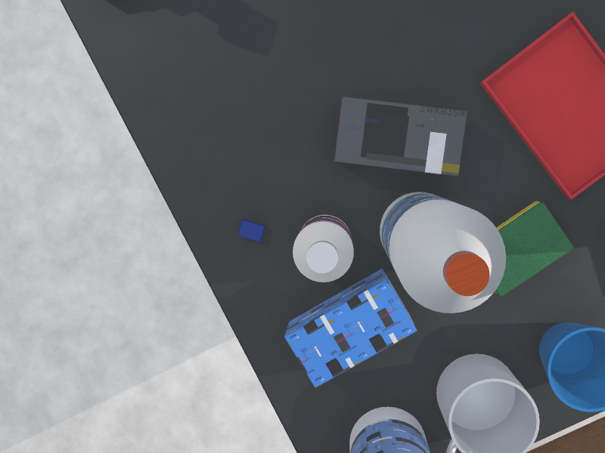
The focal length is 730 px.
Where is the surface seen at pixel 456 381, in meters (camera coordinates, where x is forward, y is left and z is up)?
(0.767, -0.163, -0.164)

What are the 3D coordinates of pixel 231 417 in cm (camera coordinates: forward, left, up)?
(151.3, 14.7, -40.0)

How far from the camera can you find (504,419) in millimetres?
825

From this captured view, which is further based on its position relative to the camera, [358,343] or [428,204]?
[358,343]

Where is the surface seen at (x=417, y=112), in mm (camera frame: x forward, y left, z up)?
(731, -115, 115)

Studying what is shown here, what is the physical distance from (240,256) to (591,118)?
41.5 cm

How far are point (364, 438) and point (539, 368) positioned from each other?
0.717ft

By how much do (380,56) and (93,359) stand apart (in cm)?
100.4

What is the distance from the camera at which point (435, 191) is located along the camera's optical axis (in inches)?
31.85

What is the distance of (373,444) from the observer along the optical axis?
738 millimetres

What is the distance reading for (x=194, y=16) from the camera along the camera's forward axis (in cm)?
80.5

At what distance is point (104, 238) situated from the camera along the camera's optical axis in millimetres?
1492

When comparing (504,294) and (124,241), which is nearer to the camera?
(504,294)

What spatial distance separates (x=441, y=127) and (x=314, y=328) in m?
0.244

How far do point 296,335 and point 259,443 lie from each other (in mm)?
836

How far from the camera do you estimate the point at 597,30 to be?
78.4cm

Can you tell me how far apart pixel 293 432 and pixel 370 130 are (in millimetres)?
363

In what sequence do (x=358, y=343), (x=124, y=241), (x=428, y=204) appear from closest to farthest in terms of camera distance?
(x=428, y=204) < (x=358, y=343) < (x=124, y=241)

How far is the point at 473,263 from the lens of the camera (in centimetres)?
50.4

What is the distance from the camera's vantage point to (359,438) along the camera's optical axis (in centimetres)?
78.2

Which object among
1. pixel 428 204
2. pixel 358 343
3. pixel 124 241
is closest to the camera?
pixel 428 204

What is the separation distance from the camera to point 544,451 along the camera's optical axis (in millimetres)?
1459

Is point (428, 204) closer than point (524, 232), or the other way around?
point (428, 204)
